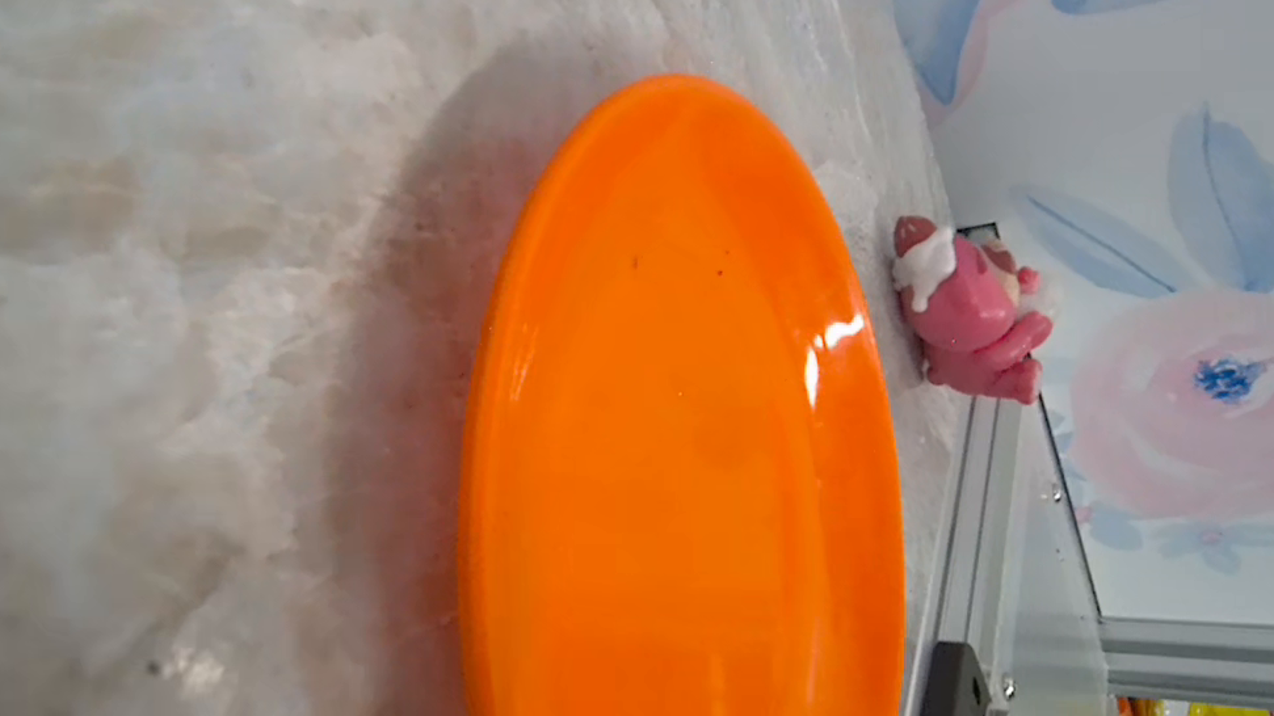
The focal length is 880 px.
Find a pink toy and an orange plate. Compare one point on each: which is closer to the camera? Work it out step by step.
Pink toy: pixel (970, 308), depth ≈ 27.6 cm
Orange plate: pixel (676, 523), depth ≈ 16.4 cm
Depths: 16.4 < 27.6
Answer: orange plate
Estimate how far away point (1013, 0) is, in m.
0.355
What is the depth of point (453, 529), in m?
0.127
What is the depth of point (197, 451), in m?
0.098
